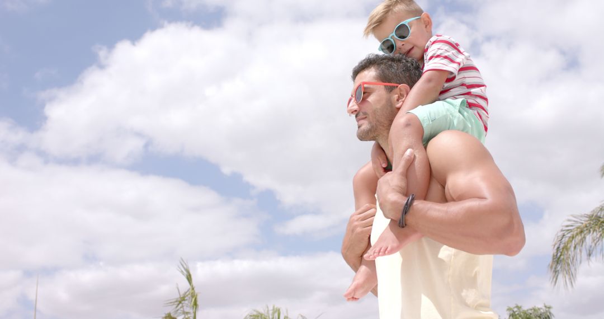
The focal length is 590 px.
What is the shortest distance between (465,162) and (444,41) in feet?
3.37

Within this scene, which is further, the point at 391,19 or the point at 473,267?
the point at 391,19

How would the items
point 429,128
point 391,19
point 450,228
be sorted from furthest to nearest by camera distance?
point 391,19
point 429,128
point 450,228

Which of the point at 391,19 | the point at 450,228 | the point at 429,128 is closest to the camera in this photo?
the point at 450,228

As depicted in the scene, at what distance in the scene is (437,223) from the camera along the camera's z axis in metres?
2.51

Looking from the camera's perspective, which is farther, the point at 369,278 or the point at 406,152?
the point at 369,278

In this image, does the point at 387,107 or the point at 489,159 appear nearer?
the point at 489,159

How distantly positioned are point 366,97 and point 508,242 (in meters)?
1.28

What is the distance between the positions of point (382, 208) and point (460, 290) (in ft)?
1.82

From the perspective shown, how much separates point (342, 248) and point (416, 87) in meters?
1.02

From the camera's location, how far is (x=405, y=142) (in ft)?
9.39

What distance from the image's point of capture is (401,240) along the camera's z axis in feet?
8.77

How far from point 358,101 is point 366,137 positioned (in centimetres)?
22

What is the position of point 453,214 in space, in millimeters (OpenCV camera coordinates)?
(639, 233, 2471)

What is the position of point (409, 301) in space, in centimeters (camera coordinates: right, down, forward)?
(51, 68, 279)

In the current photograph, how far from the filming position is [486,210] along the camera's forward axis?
7.98 feet

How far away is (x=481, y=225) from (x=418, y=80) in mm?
1103

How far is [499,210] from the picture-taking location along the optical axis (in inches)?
96.0

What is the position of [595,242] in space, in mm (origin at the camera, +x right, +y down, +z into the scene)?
(5763, 1632, 11500)

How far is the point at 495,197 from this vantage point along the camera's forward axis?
2461mm

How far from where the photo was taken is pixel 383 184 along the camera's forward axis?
276 cm

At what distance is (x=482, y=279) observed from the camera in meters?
2.90

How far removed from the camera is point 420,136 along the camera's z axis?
9.46ft
